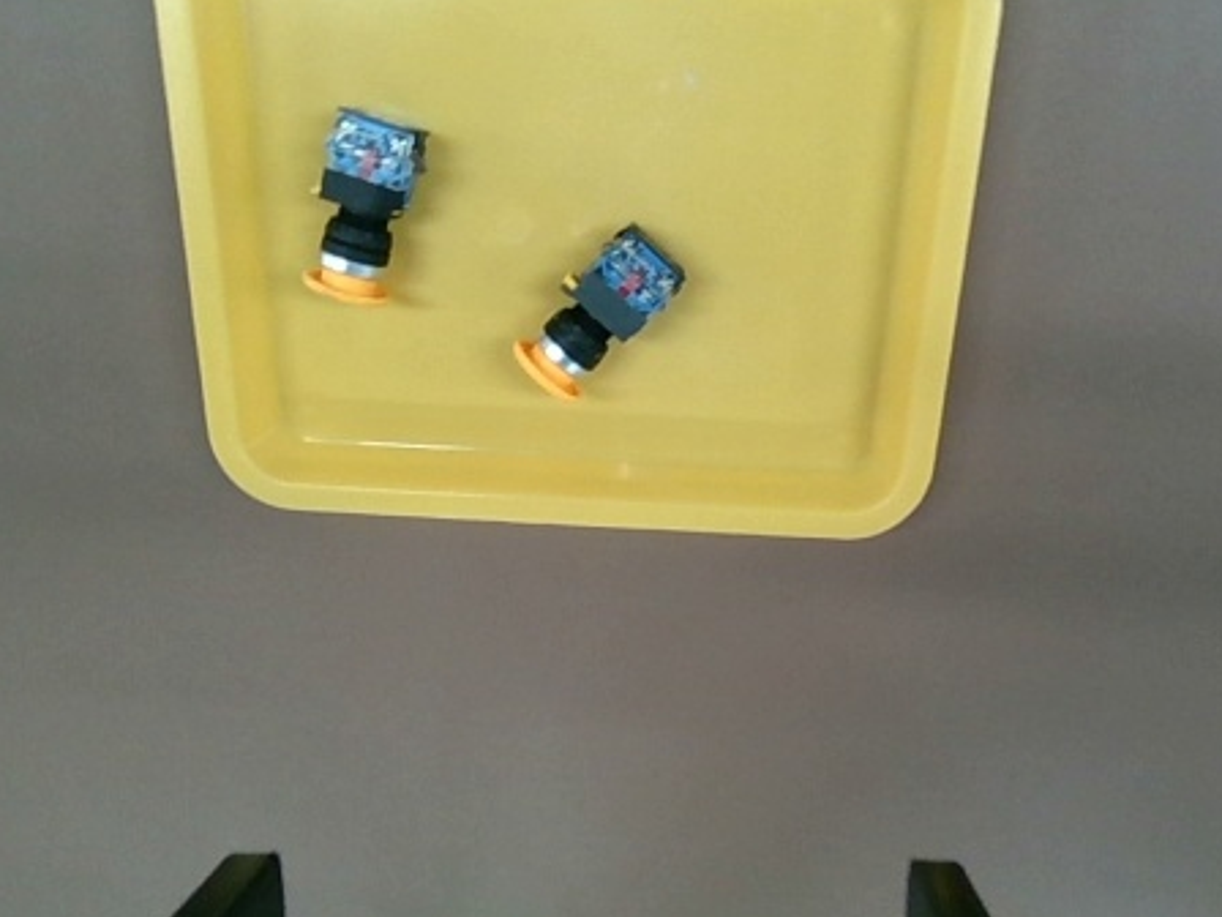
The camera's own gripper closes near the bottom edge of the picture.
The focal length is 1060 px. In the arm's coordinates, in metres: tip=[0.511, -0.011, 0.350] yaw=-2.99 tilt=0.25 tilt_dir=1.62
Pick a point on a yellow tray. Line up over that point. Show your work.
Yellow tray: at (735, 72)
Going straight down, the gripper lands at: (666, 355)
Gap right in the image ≈ 0.031 m
Gap up in the image ≈ 0.124 m
Image right, in the arm's axes = (cos(yaw), sin(yaw)) = (cos(-2.99), sin(-2.99)) = (-0.989, -0.151)
Image up, in the arm's axes = (-sin(yaw), cos(yaw)) = (0.151, -0.989)
Move = gap right * image right + gap up * image up = 0.031 * (-0.989, -0.151) + 0.124 * (0.151, -0.989) = (-0.012, -0.127) m
Target = tip + move = (0.511, -0.011) + (-0.012, -0.127) = (0.499, -0.138) m
Length of the move = sqrt((-0.012)^2 + (-0.127)^2) = 0.128 m
Lined up before moving (within 0.02 m)? 0.128 >= 0.02, so no
